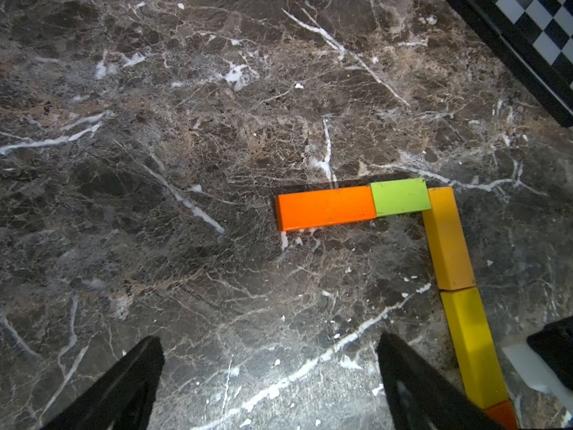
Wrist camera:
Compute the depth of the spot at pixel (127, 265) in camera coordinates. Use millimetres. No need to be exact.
176
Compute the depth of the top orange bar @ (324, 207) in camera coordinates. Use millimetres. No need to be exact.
214
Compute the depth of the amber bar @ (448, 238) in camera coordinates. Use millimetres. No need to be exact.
243
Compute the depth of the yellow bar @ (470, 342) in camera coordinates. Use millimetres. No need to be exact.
231
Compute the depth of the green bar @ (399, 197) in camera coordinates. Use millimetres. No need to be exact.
236
